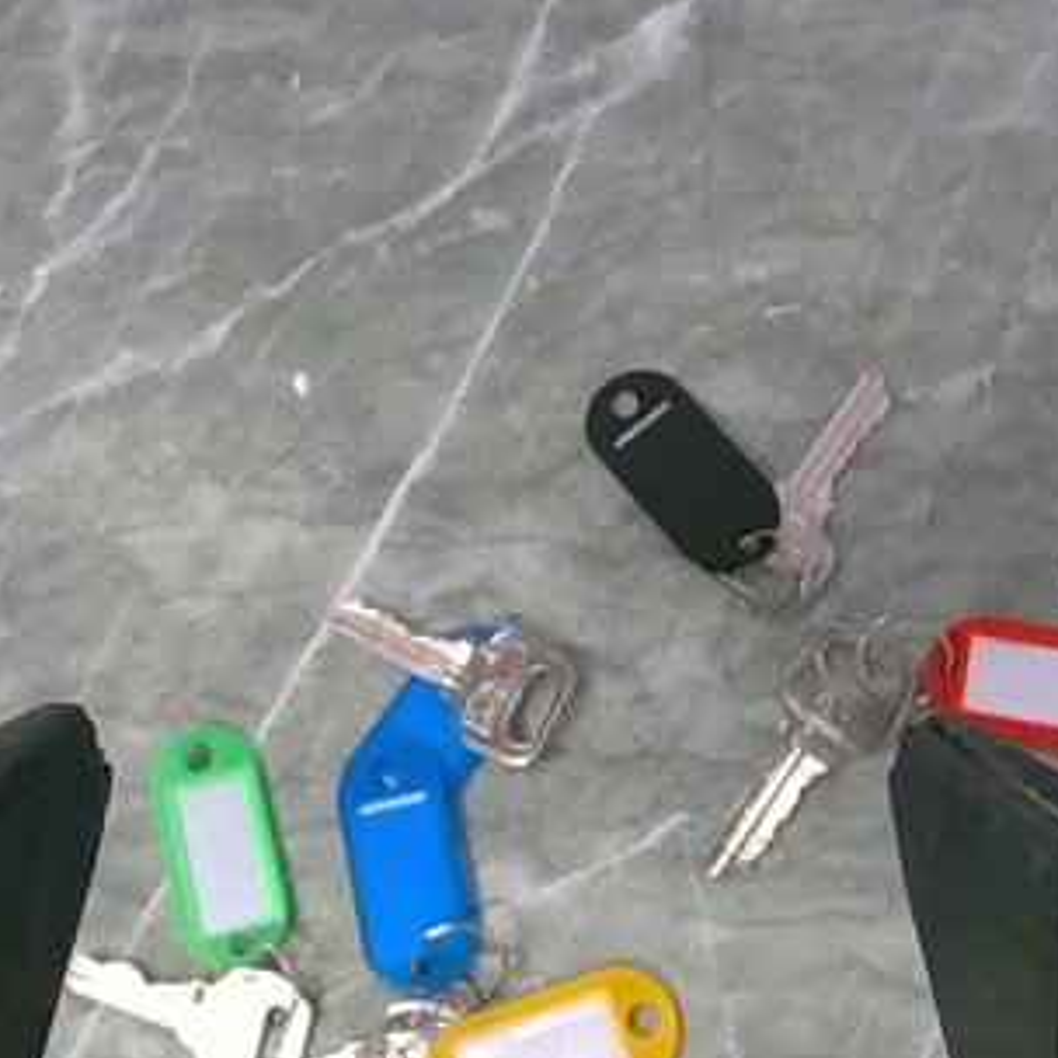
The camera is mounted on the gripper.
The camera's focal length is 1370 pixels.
What does the black-tagged key at (x=649, y=433) measure across?

2.2 cm

Give me the depth of the yellow-tagged key at (x=565, y=1049).

25.1 cm

How long is the black-tagged key at (x=649, y=433) from one end to the other?

4.8 cm

